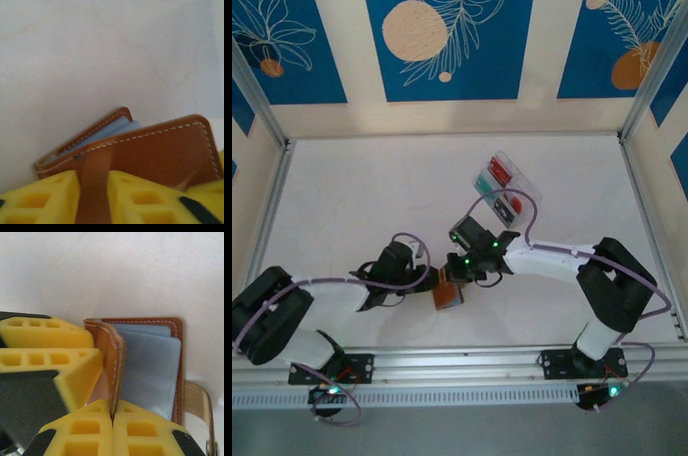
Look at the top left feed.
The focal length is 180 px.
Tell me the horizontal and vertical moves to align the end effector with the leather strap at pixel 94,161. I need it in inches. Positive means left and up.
(-0.1, 0.4)

